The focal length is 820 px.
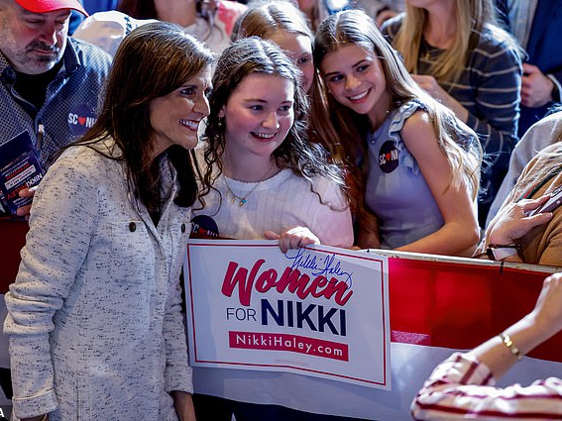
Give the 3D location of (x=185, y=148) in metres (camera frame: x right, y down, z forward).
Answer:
(-0.27, -0.18, 2.37)

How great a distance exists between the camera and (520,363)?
2351mm

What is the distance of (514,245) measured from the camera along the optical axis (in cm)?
244

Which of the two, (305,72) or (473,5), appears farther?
(473,5)

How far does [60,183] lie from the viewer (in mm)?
2156

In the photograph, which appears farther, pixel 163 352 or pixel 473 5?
pixel 473 5

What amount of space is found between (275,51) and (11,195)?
992 mm

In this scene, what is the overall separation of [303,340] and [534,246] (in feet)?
2.46

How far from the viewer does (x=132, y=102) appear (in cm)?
227

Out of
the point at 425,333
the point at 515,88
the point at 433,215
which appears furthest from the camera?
the point at 515,88

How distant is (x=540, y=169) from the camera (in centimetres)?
262

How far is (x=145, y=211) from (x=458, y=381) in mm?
1045

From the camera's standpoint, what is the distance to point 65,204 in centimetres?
215

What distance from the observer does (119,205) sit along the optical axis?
2258 mm

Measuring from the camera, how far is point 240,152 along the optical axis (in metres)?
2.79

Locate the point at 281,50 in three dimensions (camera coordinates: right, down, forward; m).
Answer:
(0.00, -0.57, 2.92)

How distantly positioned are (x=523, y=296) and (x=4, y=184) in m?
1.63

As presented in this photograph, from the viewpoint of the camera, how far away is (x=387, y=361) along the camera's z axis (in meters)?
2.45

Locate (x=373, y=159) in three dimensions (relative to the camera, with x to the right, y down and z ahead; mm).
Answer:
(357, -196, 3183)

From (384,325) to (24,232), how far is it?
4.04 ft

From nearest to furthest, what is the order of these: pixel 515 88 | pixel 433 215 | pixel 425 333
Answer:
pixel 425 333 → pixel 433 215 → pixel 515 88

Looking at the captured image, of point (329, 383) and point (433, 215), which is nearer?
point (329, 383)

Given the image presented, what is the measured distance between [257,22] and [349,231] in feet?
3.26
